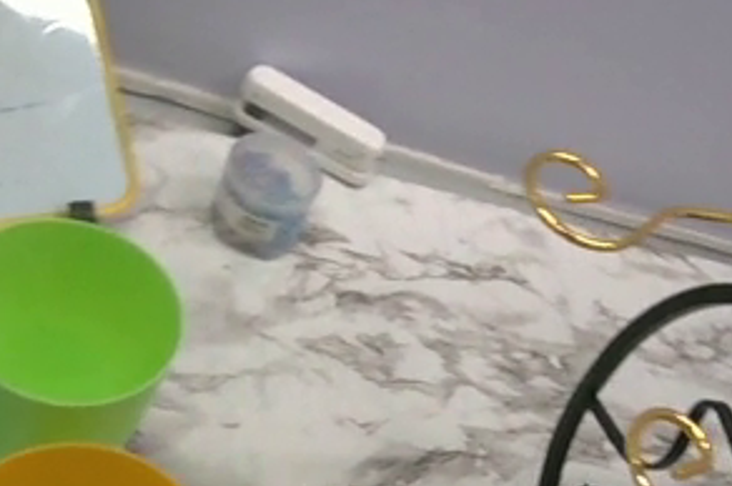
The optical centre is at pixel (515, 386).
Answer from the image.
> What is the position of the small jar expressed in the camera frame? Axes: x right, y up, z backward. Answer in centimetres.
(-15.1, 12.4, -60.1)
